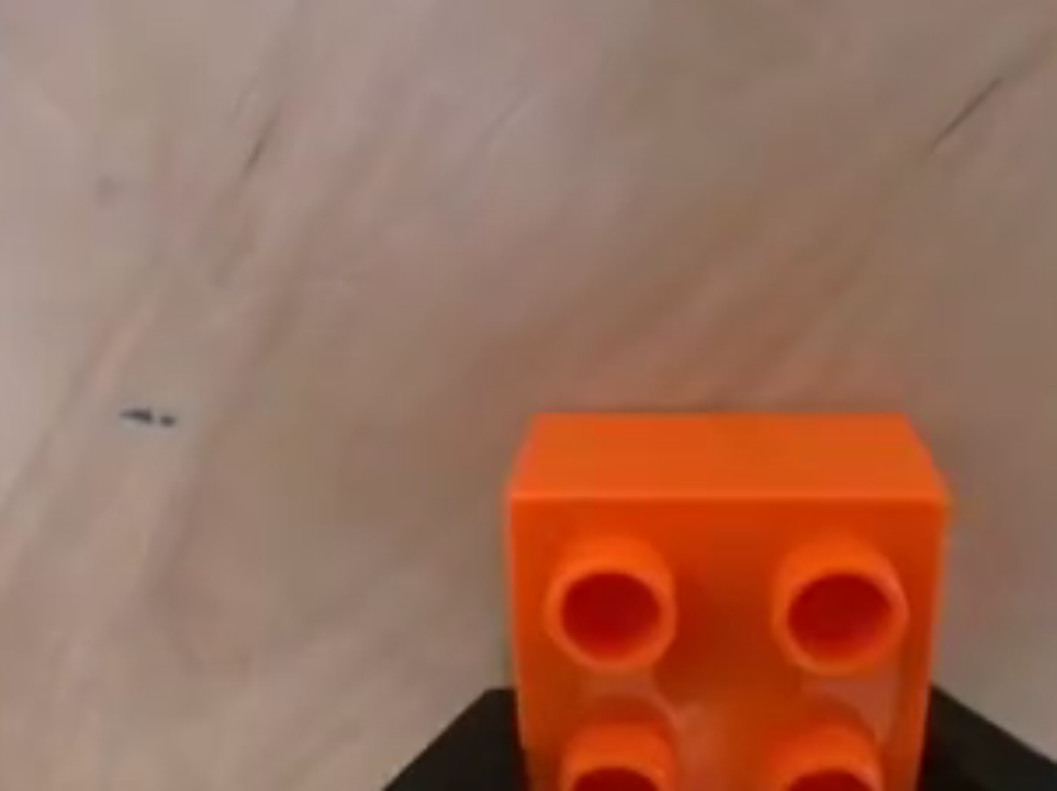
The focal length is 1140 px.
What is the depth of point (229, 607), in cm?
10.6
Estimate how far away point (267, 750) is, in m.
0.113
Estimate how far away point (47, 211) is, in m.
0.092
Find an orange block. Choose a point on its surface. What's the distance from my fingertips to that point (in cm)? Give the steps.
Where the fingertips would meet: pixel (709, 749), depth ≈ 11.0 cm
Orange block: pixel (722, 537), depth ≈ 7.9 cm
Ahead = object depth − fingertip depth = 7.9 − 11.0 = -3.1 cm
Right of the fingertips ≈ -0.2 cm
Down from the fingertips ≈ -2.0 cm
Straight-line distance = √(ahead² + right² + down²) = √((-3.1)² + (-0.2)² + (-2.0)²) = 3.7 cm
